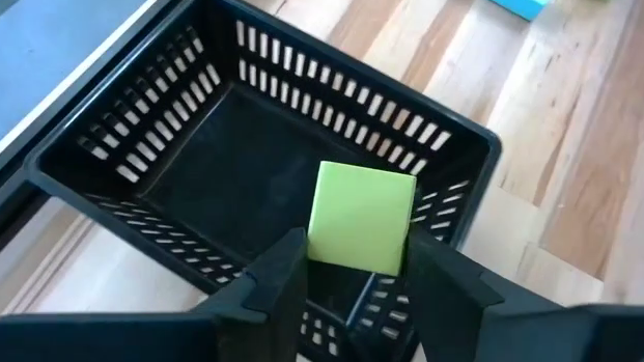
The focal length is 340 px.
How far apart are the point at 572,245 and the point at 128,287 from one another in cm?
23.1

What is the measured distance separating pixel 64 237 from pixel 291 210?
11.3 cm

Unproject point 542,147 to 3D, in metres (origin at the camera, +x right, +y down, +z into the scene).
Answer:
(0.133, -0.020, 0.199)

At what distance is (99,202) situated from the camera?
5.03 inches

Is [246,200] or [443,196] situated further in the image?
[246,200]

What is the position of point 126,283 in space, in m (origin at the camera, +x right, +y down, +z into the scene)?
(-0.094, 0.049, 0.160)

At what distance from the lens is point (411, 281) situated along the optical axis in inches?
3.57

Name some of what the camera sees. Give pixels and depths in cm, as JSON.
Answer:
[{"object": "lime green block", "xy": [361, 213], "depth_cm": 9.8}, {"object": "black bin", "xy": [333, 95], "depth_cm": 16.5}]

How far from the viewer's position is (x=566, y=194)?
19.0cm

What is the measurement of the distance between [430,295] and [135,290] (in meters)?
0.143

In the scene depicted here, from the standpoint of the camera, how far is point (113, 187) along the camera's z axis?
0.512ft

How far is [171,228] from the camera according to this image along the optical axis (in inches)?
6.18

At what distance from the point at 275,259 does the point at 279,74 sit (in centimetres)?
11.8

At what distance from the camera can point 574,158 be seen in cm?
19.8

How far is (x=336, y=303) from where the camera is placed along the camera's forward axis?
0.162 metres

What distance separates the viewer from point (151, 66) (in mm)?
149

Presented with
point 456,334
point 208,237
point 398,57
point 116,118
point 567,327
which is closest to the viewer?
point 567,327

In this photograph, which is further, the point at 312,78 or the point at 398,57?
the point at 398,57
